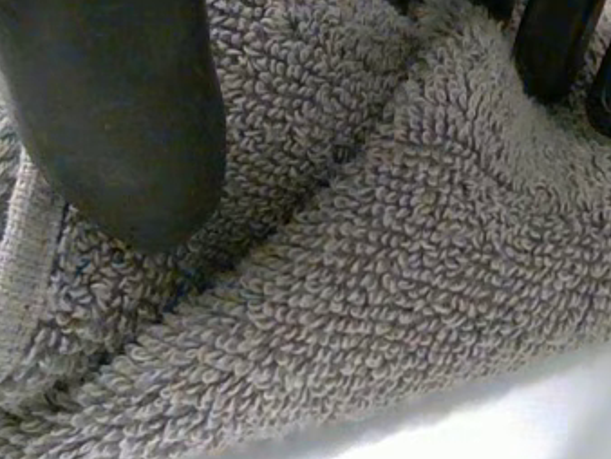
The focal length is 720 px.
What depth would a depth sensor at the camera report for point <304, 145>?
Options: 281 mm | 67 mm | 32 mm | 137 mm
137 mm

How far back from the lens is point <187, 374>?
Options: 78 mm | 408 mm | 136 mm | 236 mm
136 mm

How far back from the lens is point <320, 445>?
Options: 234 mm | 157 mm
157 mm

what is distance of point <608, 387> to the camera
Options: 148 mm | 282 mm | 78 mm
148 mm

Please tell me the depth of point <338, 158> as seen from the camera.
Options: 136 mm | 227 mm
136 mm

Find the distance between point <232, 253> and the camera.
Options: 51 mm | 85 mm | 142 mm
142 mm

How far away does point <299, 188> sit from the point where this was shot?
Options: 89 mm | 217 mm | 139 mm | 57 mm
139 mm

